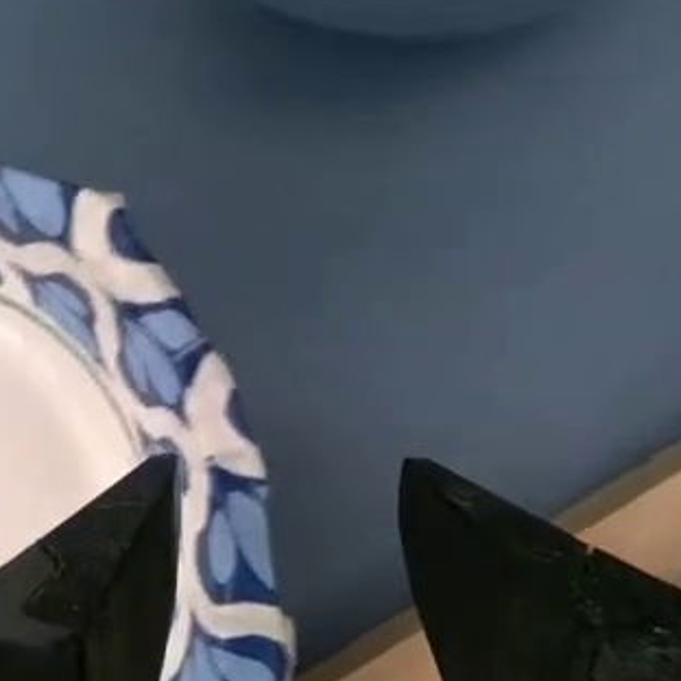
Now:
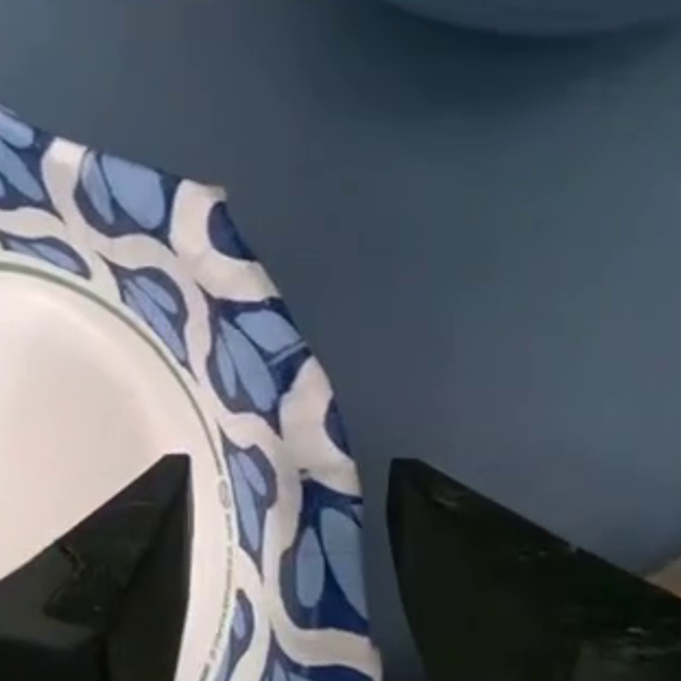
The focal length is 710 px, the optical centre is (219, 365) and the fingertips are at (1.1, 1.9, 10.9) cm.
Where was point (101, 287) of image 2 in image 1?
[13, 292]
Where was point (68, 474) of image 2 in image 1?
out of view
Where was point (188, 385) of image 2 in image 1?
[105, 383]
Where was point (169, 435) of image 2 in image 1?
[89, 431]
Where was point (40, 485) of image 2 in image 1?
out of view
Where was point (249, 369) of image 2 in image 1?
[156, 366]
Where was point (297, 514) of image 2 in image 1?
[207, 498]
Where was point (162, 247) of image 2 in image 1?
[66, 254]
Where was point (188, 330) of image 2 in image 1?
[99, 331]
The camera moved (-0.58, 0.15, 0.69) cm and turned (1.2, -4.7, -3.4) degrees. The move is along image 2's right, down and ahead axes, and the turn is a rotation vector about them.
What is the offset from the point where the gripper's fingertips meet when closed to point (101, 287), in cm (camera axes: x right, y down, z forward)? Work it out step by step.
Same point in image 1: (13, 292)
Lens distortion: small
Without the rotation = (13, 292) rotated by (-1.2, 4.7, 3.4) degrees = (79, 298)
Shift in x = 79 - 101 = -22 px
Pixels from centre = 79 - 219 = -140 px
Depth = (focal length · move right - pixels from centre · move ahead) / shift = (710 · (-0.58) - (-140) · 0.69) / (-22) = (-411.8 - (-96.6)) / (-22) = -315.2 / (-22) = 14.3 cm
Right of the camera = (x - centre x) · depth / focal length = (101 - 219) · 14.3 / 710 = -2.4 cm
Down from the camera = (y - centre y) · depth / focal length = (287 - 365) · 14.3 / 710 = -1.6 cm
From the fingertips = (right, down, depth) - fingertips = (-2.4, -1.6, 14.3) - (1.1, 1.9, 10.9) = (-3.5, -3.5, 3.4) cm
Is that point where the fingertips would close? no
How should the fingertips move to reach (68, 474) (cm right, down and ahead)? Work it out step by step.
Same point in image 1: out of view, so can't triangulate
Depth ≈ 15.0 cm
Right of the camera = (x - centre x) · depth / focal length = (68 - 219) · 15.0 / 710 = -3.2 cm
Down from the camera = (y - centre y) · depth / focal length = (474 - 365) · 15.0 / 710 = 2.3 cm
From the fingertips = (right, down, depth) - fingertips = (-3.2, 2.3, 15.0) - (1.1, 1.9, 10.9) = (-4.3, 0.4, 4.1) cm
Is that point where the fingertips would close? no
